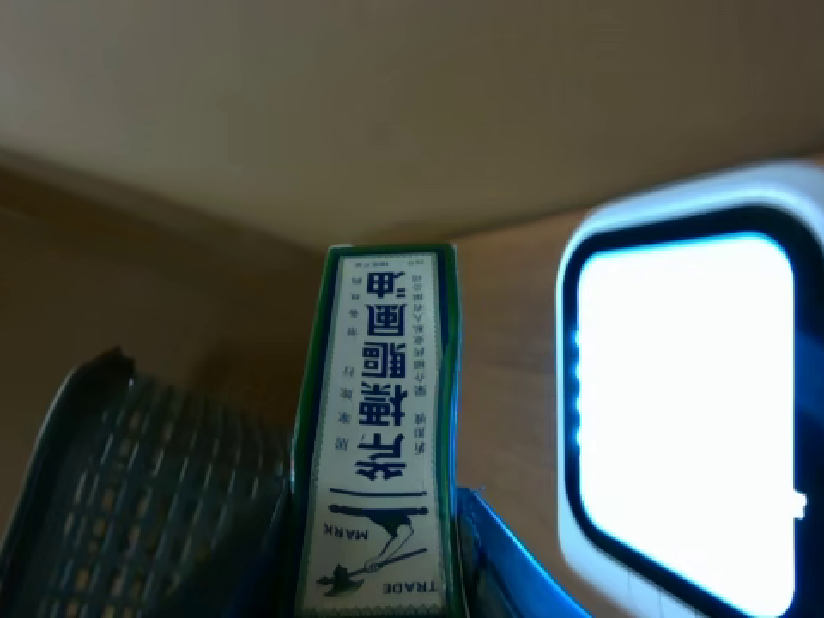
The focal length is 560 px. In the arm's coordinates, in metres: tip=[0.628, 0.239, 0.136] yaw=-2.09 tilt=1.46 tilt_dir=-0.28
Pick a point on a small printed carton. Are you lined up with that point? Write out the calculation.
Small printed carton: pixel (376, 447)
Going straight down, the gripper lands at: (680, 591)
Error right in the image ≈ 0.015 m, ignoring height (the point only appears left of the landing spot because of the viewpoint)
Error up in the image ≈ 0.002 m
Image right, in the arm's axes = (cos(yaw), sin(yaw)) = (cos(-2.09), sin(-2.09)) = (-0.496, -0.868)
Image up, in the arm's axes = (-sin(yaw), cos(yaw)) = (0.868, -0.496)
Move = error right × image right + error up × image up = 0.015 × (-0.496, -0.868) + 0.002 × (0.868, -0.496) = (-0.006, -0.014) m
Goal = tip + move = (0.628, 0.239) + (-0.006, -0.014) = (0.622, 0.225) m
Length of the move = √((-0.006)² + (-0.014)²) = 0.015 m
Lined up (within 0.02 m)? 0.015 < 0.02, so yes
